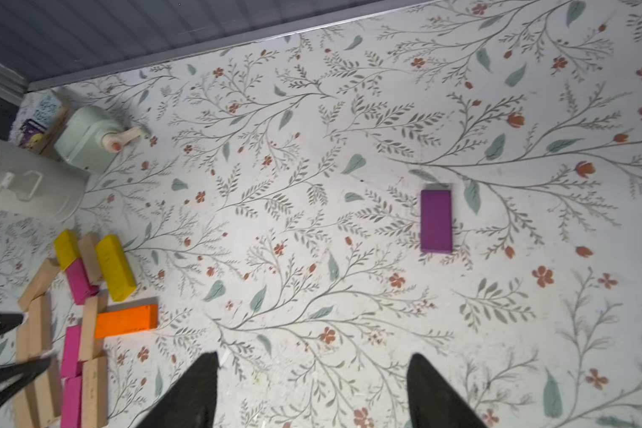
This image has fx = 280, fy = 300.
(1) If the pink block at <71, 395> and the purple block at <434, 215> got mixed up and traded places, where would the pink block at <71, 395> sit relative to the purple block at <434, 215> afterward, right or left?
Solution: right
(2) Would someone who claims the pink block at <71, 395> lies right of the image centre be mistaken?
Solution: yes
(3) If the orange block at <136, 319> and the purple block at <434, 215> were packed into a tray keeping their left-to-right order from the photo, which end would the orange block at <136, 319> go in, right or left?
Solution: left
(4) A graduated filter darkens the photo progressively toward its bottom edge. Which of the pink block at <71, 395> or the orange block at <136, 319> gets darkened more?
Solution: the pink block
